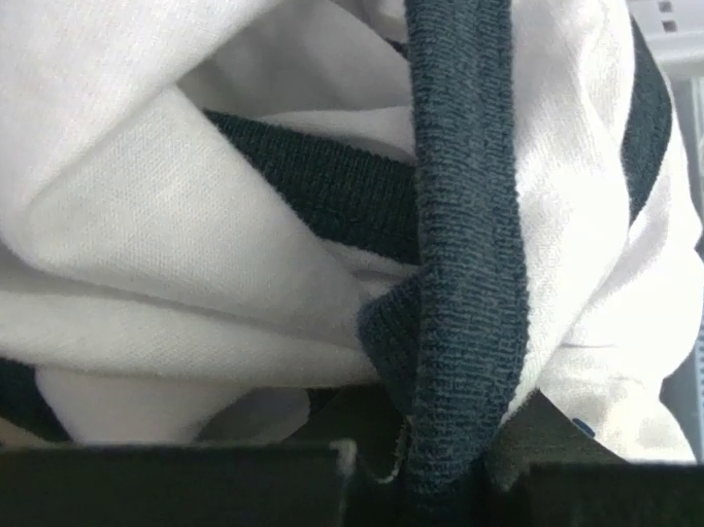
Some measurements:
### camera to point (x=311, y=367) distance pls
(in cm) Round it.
About 10 centimetres.

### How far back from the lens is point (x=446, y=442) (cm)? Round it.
About 7 centimetres.

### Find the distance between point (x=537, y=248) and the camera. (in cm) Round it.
About 8 centimetres.

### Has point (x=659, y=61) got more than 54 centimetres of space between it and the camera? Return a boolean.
False

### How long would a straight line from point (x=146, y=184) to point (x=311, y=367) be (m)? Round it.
About 0.03 metres.

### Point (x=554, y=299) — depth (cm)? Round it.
About 8 centimetres.

